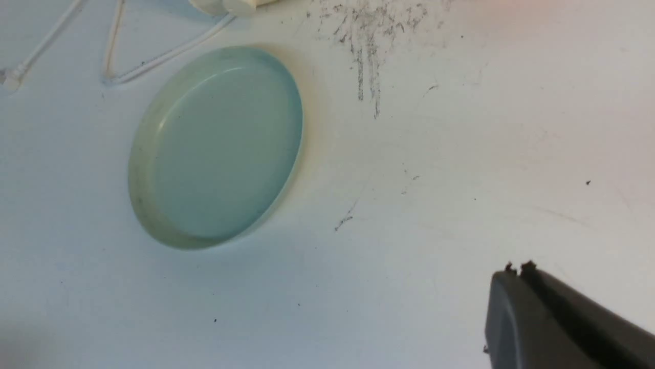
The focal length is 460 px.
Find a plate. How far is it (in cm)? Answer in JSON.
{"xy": [220, 149], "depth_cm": 40.9}
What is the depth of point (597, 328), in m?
0.085
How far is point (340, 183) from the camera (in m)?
0.355
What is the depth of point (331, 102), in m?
0.380
